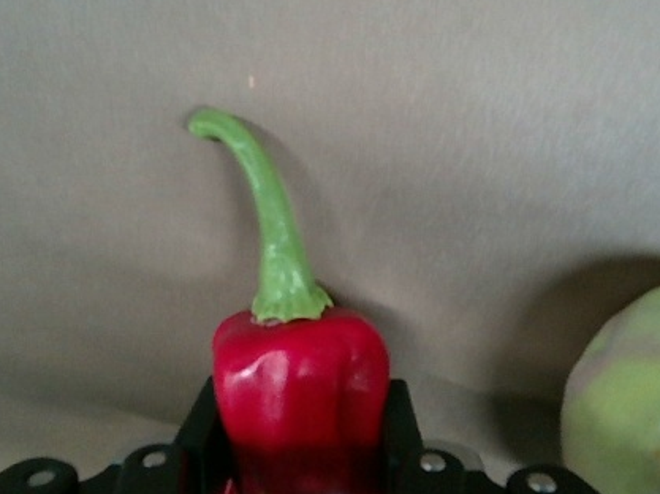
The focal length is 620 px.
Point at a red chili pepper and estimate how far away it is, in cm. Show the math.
Pixel: (299, 363)
Endpoints: (214, 347), (380, 337)
Span in pixels = sqrt((380 - 214)^2 + (347 - 337)^2) = 166 px
True span ≈ 3.6 cm
Depth = focal length * true span / span in pixels = 620 * 3.6 / 166 = 13.4 cm
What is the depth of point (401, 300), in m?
0.15
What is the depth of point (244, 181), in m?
0.14
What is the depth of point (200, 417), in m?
0.14
